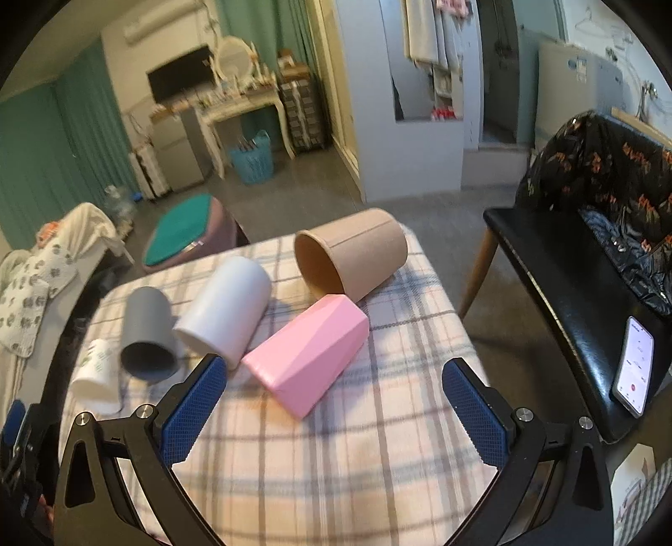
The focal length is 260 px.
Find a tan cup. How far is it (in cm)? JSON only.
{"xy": [353, 255], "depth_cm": 22.1}
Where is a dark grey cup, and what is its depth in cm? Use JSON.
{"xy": [147, 332], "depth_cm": 21.0}
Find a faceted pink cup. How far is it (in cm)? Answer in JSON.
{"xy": [307, 357], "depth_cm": 17.6}
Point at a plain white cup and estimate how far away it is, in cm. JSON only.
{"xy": [227, 307], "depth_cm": 21.8}
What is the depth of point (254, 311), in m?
0.24
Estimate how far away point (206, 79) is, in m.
1.73
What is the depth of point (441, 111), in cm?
105.2
